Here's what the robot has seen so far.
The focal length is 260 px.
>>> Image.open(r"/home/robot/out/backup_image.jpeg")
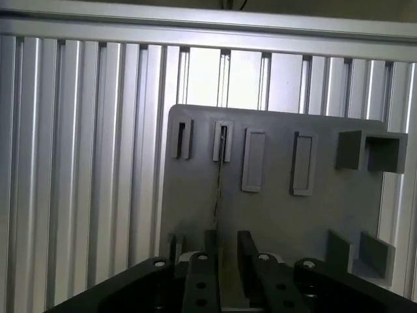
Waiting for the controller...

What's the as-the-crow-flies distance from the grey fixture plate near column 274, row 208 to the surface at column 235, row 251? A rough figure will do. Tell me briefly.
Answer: Estimated: 5 cm.
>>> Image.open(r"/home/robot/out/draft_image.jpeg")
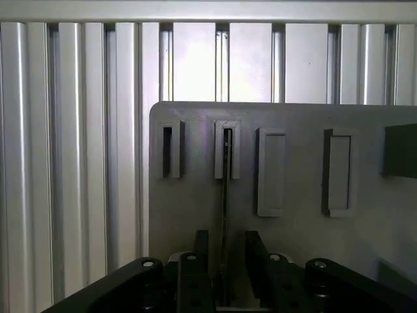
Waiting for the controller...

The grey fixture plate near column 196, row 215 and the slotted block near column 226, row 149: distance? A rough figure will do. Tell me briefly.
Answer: Roughly 5 cm.
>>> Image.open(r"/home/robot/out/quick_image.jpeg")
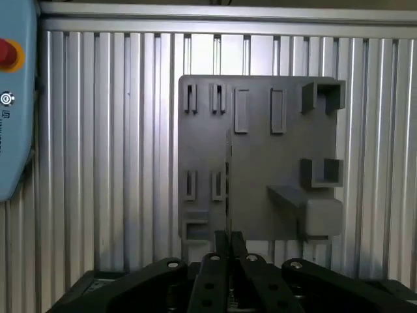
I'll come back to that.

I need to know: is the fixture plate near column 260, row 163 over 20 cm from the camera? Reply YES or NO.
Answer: YES
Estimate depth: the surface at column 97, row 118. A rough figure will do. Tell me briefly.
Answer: 34 cm.
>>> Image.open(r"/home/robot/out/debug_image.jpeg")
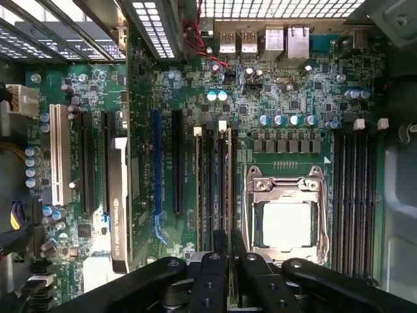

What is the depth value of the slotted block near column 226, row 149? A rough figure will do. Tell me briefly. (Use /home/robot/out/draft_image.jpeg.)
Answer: The camera is 16 cm from the slotted block near column 226, row 149.
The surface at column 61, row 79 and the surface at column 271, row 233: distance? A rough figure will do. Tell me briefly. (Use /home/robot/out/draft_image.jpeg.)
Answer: Estimated: 18 cm.
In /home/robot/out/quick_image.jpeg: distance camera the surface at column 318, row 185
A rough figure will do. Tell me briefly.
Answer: Around 30 cm.
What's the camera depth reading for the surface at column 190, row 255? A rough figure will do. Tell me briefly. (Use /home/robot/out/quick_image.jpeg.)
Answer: Its depth is about 35 cm.
